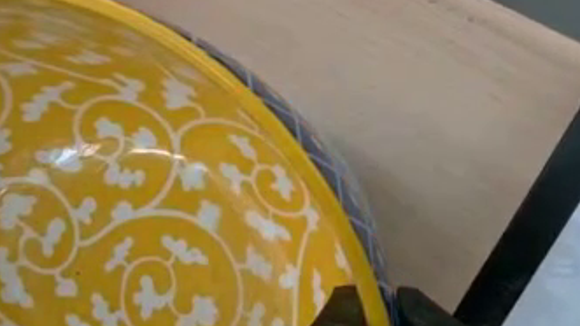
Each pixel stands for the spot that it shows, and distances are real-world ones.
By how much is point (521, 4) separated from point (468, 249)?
3.539ft

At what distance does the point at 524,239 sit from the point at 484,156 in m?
0.049

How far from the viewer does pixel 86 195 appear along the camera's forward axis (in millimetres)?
139

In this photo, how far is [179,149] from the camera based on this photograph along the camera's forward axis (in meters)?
0.133

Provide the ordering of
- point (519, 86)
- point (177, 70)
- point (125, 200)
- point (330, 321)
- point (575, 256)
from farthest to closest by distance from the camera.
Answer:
point (575, 256), point (519, 86), point (125, 200), point (177, 70), point (330, 321)

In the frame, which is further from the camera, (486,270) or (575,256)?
(575,256)

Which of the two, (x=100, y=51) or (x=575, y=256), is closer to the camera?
(x=100, y=51)

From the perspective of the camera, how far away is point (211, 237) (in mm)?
134

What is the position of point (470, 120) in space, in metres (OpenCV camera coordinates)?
(0.056, -0.013, 0.173)

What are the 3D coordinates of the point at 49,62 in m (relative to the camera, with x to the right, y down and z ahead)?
(-0.049, -0.020, 0.121)

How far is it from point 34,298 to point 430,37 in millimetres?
136

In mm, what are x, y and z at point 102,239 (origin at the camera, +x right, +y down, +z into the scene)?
(-45, 19, 140)

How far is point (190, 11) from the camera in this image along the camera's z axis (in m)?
0.212

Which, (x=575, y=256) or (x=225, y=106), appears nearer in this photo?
(x=225, y=106)

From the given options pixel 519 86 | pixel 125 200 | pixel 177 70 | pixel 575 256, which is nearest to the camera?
pixel 177 70

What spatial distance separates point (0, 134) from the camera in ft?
0.439

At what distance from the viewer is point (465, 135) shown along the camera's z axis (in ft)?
0.567

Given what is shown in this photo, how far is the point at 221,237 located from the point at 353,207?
0.052 m

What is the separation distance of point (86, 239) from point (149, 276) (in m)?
0.018

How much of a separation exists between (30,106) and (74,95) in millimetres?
11

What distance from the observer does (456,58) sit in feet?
0.580

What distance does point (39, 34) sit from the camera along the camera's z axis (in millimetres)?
114

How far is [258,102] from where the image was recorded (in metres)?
0.088
